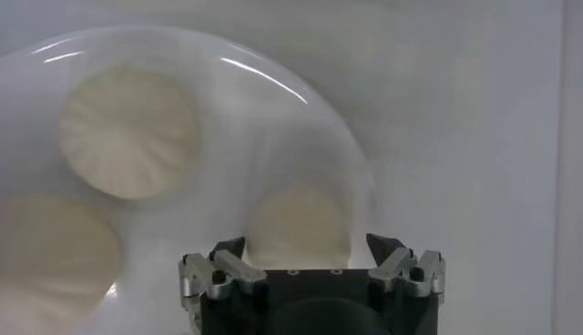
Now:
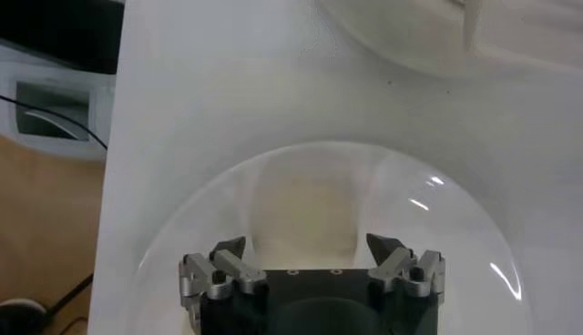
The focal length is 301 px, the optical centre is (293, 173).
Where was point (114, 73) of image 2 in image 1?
out of view
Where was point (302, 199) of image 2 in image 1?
[133, 100]
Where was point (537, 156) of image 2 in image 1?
[385, 72]
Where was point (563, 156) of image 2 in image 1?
[406, 73]
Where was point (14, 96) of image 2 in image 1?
out of view
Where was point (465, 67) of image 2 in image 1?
out of view
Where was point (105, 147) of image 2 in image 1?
out of view
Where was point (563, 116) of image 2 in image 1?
[403, 36]
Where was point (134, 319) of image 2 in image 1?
out of view
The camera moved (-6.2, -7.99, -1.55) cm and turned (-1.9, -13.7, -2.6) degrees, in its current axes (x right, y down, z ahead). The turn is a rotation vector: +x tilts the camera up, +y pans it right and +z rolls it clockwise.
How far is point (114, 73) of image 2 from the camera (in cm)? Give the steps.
In image 1: out of view, so can't triangulate
Depth ≈ 70.8 cm
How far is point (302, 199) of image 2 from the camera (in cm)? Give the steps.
In image 1: (133, 100)
Lens distortion: small
With the camera's turn undone = (133, 100) rotated by (1.9, 13.7, 2.6) degrees = (219, 91)
Parallax in y = 91 − 199 = -108 px
Pixels from centre = 91 − 173 = -82 px
Depth = (focal length × move down − pixels from centre × move ahead) / parallax = (301 × (-7.99) − (-82) × (-1.55)) / (-108) = (-2404.99 − 127.1) / (-108) = -2532.09 / (-108) = 23.4 cm
